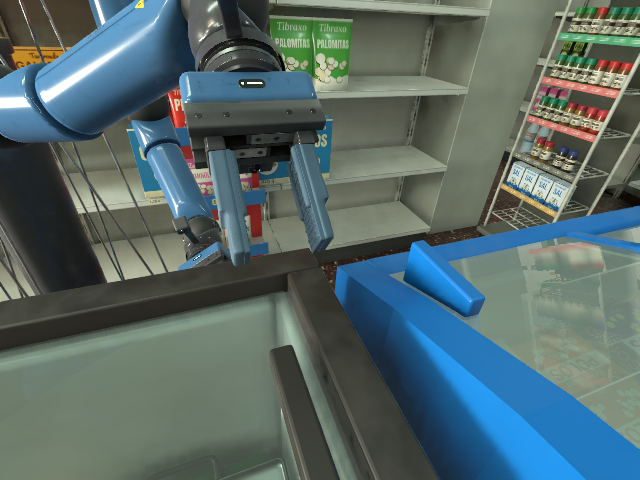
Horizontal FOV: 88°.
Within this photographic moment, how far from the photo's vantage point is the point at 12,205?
2.451 ft

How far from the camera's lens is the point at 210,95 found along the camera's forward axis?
0.22 meters

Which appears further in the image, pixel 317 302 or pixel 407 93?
pixel 407 93

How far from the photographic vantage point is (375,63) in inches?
66.22

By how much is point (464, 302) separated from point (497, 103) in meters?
1.78

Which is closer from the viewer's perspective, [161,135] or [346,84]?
[161,135]

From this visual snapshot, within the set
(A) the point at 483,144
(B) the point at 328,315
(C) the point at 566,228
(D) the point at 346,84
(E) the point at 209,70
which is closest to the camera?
(E) the point at 209,70

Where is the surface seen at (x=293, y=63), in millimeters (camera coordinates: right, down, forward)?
(-98, -654, 1224)

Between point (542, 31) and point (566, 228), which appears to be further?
point (542, 31)

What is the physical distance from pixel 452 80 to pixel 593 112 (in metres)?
0.64

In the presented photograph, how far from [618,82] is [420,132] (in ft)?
3.02

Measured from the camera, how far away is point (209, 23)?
0.24m

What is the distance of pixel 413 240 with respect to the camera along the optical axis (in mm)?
2007

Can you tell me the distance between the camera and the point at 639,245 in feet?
1.76

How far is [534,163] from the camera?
67.37 inches

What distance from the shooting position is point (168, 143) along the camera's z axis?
0.73 metres

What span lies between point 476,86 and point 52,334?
1903 mm

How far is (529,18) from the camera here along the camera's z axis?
5.108 feet

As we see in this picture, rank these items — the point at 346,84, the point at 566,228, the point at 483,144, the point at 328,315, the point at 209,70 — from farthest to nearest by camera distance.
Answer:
the point at 483,144, the point at 346,84, the point at 566,228, the point at 328,315, the point at 209,70

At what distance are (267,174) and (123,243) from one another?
872mm

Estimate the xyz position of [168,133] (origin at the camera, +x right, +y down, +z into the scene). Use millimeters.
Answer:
(-334, -234, 728)

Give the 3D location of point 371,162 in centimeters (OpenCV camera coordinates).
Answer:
(27.0, -40.7, 173.6)

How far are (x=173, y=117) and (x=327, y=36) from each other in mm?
640
